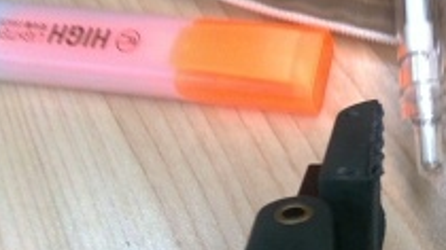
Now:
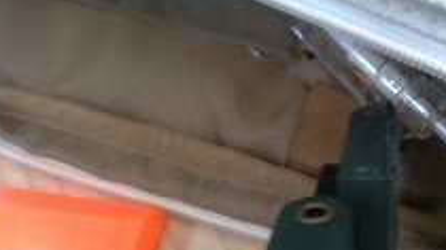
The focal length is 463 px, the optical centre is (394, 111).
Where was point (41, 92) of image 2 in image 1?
out of view
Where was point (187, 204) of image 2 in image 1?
[353, 25]
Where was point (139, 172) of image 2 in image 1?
[308, 0]
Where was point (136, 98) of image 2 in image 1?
out of view
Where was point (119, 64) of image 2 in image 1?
out of view
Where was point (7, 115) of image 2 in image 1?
out of view
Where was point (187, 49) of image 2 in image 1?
out of view
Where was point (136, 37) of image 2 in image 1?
out of view
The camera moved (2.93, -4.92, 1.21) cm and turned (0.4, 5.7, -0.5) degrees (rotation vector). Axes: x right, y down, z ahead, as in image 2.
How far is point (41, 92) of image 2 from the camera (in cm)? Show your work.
Match in image 1: out of view, so can't triangulate
Estimated depth ~ 13.3 cm
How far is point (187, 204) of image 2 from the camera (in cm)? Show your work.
Match in image 1: (353, 25)
Lens distortion: small
Corrected for the turn = (353, 25) rotated by (-0.4, -5.7, 0.5) degrees = (307, 27)
Disparity in y = 27 - 204 = -177 px
Pixels from centre = 27 - 111 = -84 px
Depth = (focal length * move down - pixels from centre * move ahead) / disparity = (463 * (-4.92) - (-84) * 1.21) / (-177) = (-2277.96 - (-101.64)) / (-177) = -2176.32 / (-177) = 12.3 cm
